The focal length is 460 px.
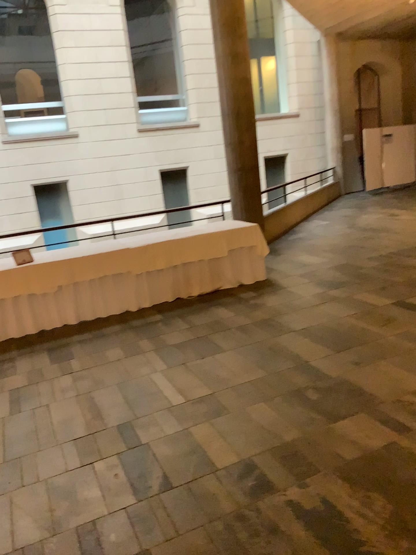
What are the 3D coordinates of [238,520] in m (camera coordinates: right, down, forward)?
(0.14, 1.10, 2.04)

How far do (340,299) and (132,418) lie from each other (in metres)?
2.67

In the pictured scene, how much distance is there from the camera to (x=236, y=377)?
3.40 m

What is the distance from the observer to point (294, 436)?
2600mm

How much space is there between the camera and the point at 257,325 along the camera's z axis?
4391 mm

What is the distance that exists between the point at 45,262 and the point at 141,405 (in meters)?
2.44

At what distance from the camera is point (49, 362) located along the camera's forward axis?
411cm

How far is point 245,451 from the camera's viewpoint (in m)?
2.53

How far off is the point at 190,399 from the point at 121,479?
0.85 metres

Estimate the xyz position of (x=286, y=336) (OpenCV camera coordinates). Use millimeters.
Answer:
(691, 565, 4047)

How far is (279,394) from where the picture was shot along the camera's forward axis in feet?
10.1

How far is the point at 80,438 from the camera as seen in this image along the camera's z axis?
2.83m

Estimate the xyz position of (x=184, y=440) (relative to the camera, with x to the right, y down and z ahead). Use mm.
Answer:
(-133, 981, 2691)

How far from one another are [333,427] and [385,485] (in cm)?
51

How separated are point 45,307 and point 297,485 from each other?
357 centimetres

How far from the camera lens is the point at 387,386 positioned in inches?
118

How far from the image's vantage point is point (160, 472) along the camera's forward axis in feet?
7.97

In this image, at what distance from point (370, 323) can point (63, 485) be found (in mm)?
2842
